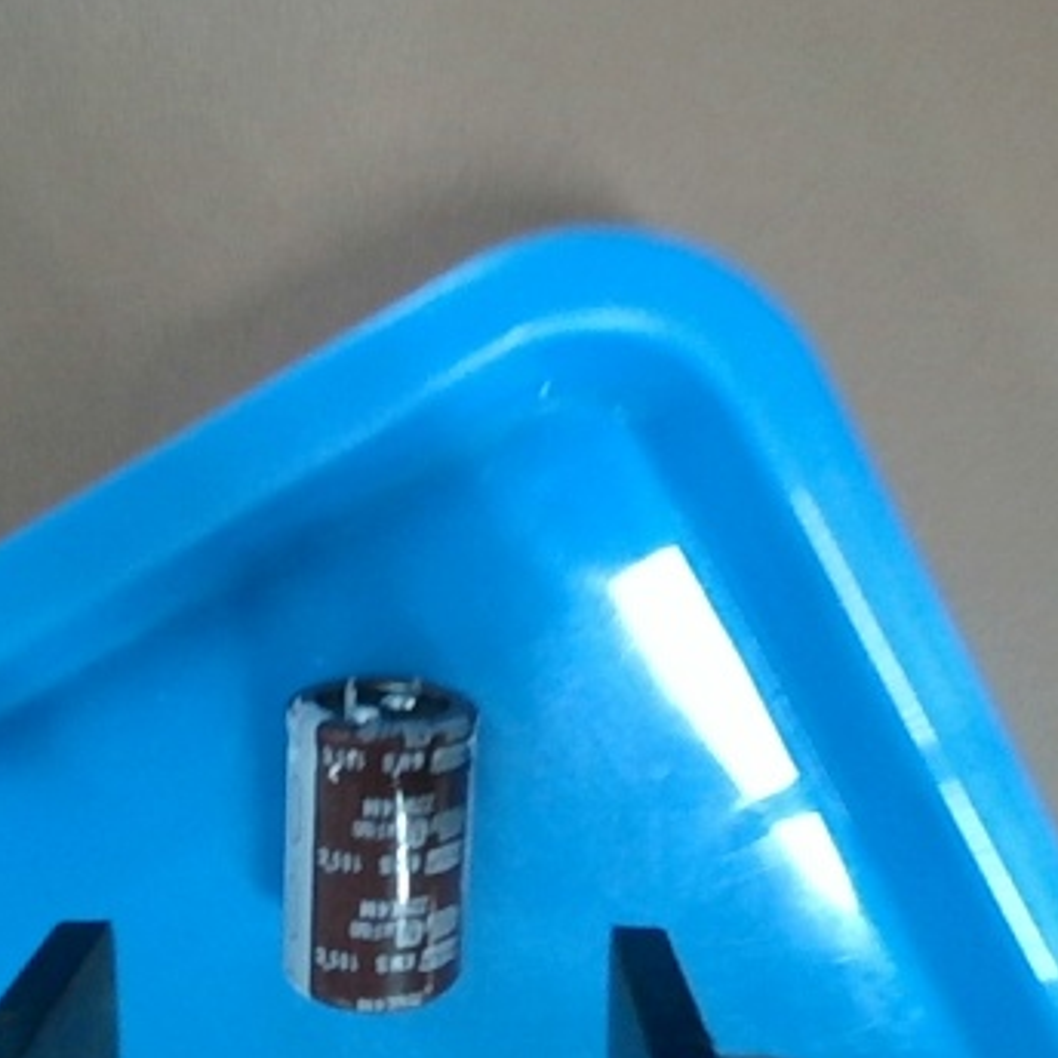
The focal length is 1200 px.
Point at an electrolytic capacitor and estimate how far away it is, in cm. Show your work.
Pixel: (385, 838)
Edges: (374, 1013), (382, 678)
Span in pixels = sqrt((382 - 374)**2 + (1013 - 678)**2) = 335 px
Real span ~ 5.2 cm
Distance = focal length * real span / span in pixels = 1200 * 5.2 / 335 = 18.6 cm
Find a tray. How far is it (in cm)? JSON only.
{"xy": [918, 736], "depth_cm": 17.7}
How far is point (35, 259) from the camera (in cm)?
19.2
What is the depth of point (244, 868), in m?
0.21
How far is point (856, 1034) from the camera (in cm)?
22.1
